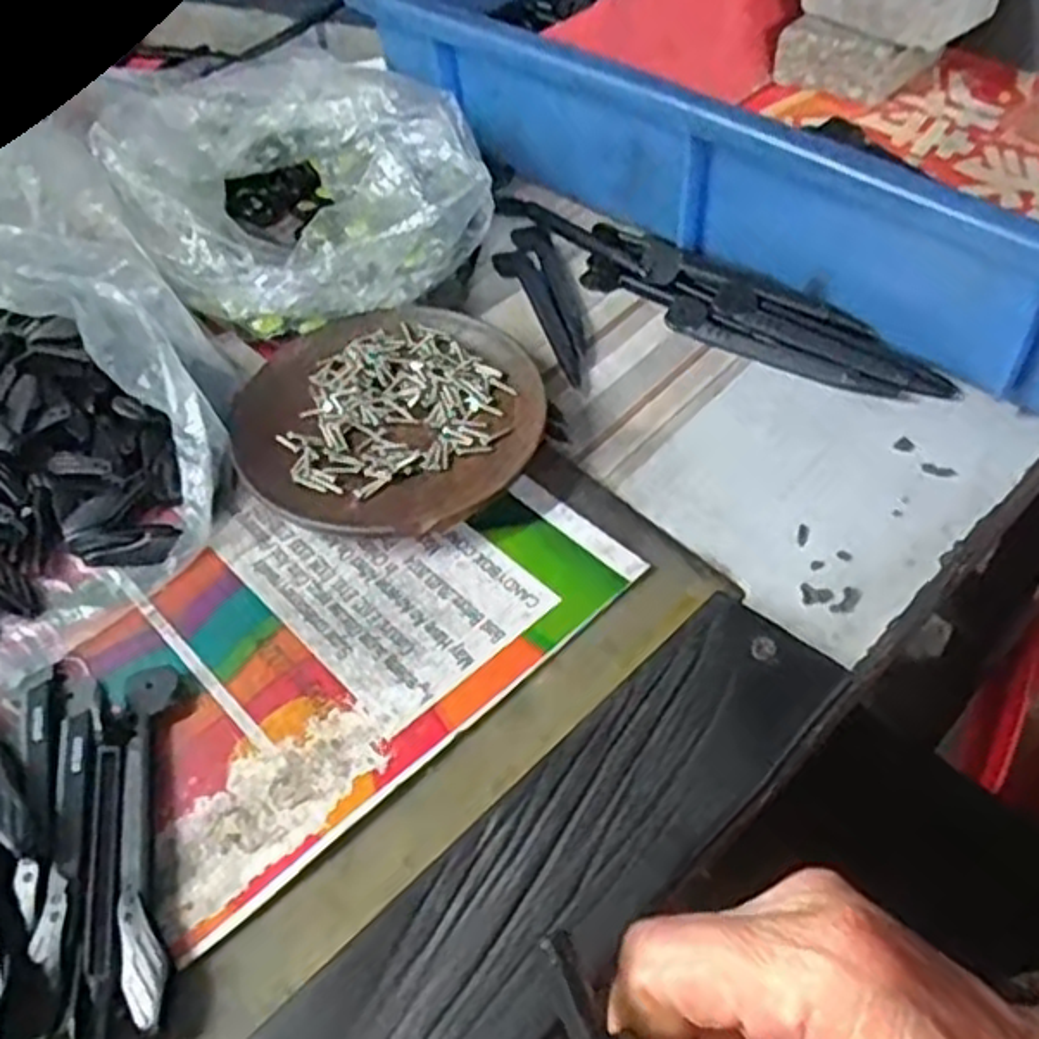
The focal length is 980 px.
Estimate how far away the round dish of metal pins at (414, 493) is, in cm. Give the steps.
Endpoints: (228, 419), (547, 419)
True size: about 12.2 cm
Size in the image = 547 - 228 = 319 px
Depth = focal length * true size / size in the image = 980 * 12.2 / 319 = 37.5 cm
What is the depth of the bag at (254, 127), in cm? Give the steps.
Endpoints: (108, 175), (490, 175)
True size: about 16.7 cm
Size in the image = 490 - 108 = 382 px
Depth = focal length * true size / size in the image = 980 * 16.7 / 382 = 42.8 cm
